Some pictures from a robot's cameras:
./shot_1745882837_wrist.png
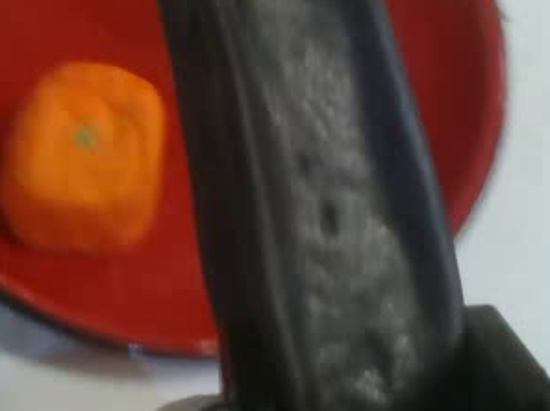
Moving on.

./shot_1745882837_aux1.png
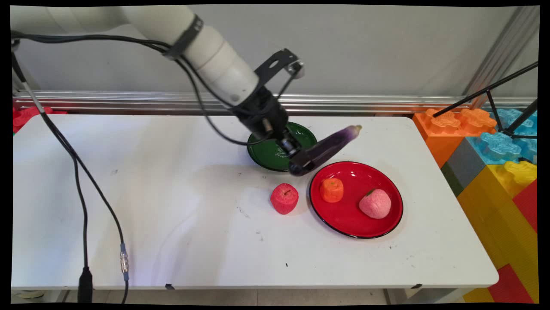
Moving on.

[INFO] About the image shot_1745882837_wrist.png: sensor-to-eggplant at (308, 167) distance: 16.5 cm
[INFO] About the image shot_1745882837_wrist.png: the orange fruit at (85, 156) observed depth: 36.1 cm
